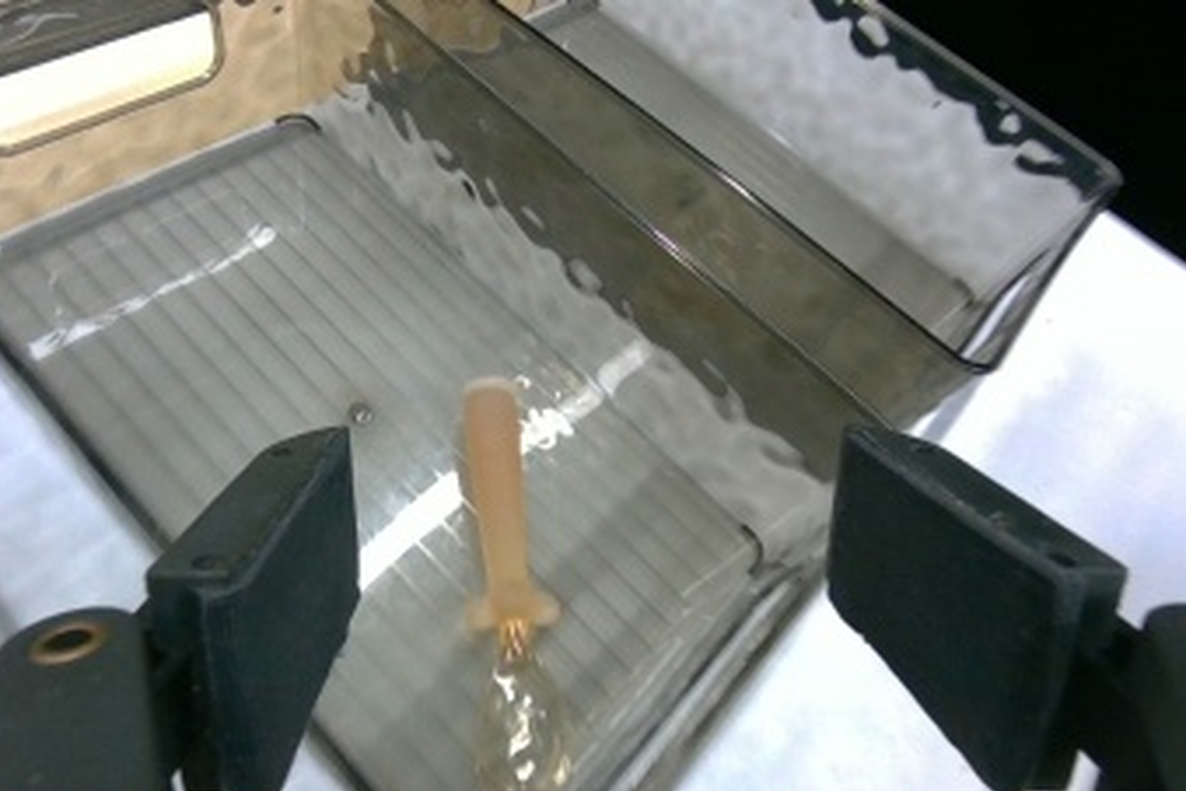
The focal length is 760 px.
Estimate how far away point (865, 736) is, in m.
0.239
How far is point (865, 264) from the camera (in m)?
0.349
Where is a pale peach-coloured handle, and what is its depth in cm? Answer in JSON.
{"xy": [512, 603], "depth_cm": 22.5}
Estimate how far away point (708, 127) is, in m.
0.372
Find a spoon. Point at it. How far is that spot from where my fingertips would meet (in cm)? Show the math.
Where the fingertips would meet: at (603, 464), depth ≈ 11.2 cm
Spoon: at (523, 761), depth ≈ 20.9 cm
Ahead = object depth − fingertip depth = 20.9 − 11.2 = 9.7 cm
Right of the fingertips ≈ -1.3 cm
Down from the fingertips ≈ 8.8 cm
Total distance = √(ahead² + right² + down²) = √(9.7² + (-1.3)² + 8.8²) = 13.2 cm
